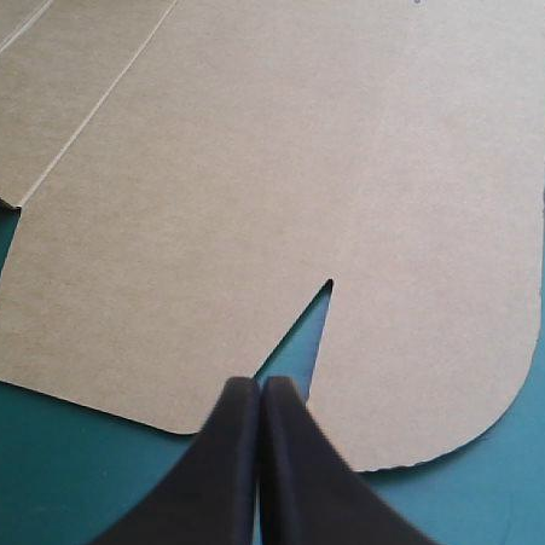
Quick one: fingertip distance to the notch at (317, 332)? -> ~16.0 cm.
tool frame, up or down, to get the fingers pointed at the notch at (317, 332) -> Down.
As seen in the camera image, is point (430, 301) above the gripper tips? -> Yes.
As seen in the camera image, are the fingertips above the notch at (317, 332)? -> No.
